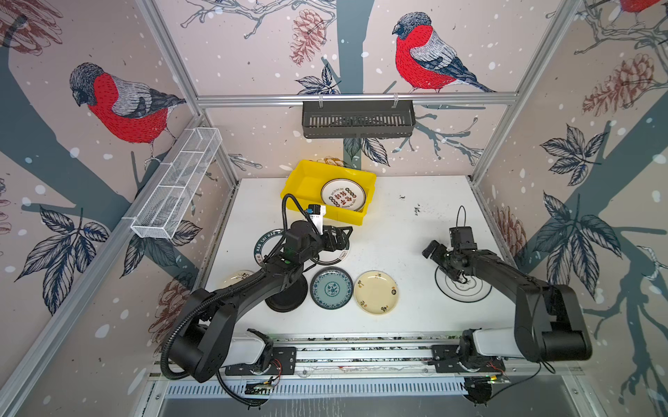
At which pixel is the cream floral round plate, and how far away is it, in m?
(376, 291), 0.875 m
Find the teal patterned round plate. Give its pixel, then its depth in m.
(332, 288), 0.890 m
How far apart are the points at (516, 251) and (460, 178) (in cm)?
41.6
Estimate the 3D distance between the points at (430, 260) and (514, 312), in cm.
47.9
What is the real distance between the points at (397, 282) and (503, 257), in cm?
44.8
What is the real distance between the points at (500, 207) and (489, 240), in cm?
15.8
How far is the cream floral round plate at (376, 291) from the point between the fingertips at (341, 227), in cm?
25.7
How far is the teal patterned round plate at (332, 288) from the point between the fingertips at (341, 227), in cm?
22.5
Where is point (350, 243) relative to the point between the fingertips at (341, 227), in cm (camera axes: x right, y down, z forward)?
3.7, 7.9, 15.9
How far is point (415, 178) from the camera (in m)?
1.28
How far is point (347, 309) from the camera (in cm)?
84.1
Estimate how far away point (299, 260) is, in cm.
66.8
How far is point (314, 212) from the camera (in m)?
0.75
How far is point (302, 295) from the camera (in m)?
0.86
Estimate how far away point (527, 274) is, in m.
0.94
